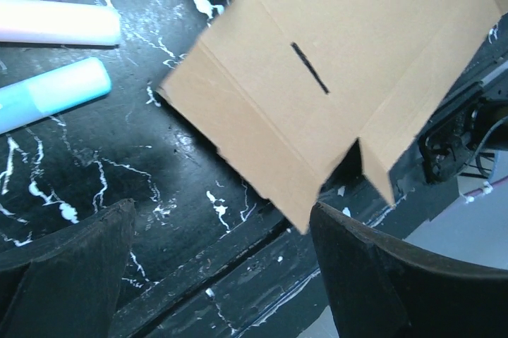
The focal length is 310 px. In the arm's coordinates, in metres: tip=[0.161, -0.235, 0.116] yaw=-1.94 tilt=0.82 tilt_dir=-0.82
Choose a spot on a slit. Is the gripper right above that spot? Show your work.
Slit: pixel (293, 45)
Going straight down, the gripper lands at: (169, 175)
Offset right in the picture: about 0.111 m
Offset up in the picture: about 0.108 m
Picture right, in the arm's axes = (cos(yaw), sin(yaw)) = (cos(-1.94), sin(-1.94)) = (-0.361, -0.933)
Picture up, in the arm's axes = (-sin(yaw), cos(yaw)) = (0.933, -0.361)
Move = offset right * picture right + offset up * picture up = 0.111 * (-0.361, -0.933) + 0.108 * (0.933, -0.361) = (0.061, -0.143) m
New position = tip + move = (0.161, -0.235) + (0.061, -0.143) = (0.222, -0.378) m
Distance to move = sqrt(0.061^2 + (-0.143)^2) = 0.155 m
Lined up (within 0.02 m)? 0.155 >= 0.02, so no
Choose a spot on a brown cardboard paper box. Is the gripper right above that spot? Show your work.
Brown cardboard paper box: pixel (305, 77)
Going straight down, the gripper lands at: (169, 175)
Offset right in the picture: about 0.127 m
Offset up in the picture: about 0.082 m
Picture right, in the arm's axes = (cos(yaw), sin(yaw)) = (cos(-1.94), sin(-1.94)) = (-0.361, -0.933)
Picture up, in the arm's axes = (-sin(yaw), cos(yaw)) = (0.933, -0.361)
Move = offset right * picture right + offset up * picture up = 0.127 * (-0.361, -0.933) + 0.082 * (0.933, -0.361) = (0.031, -0.148) m
New position = tip + move = (0.161, -0.235) + (0.031, -0.148) = (0.192, -0.383) m
Distance to move = sqrt(0.031^2 + (-0.148)^2) = 0.151 m
Lined up (within 0.02 m)? 0.151 >= 0.02, so no
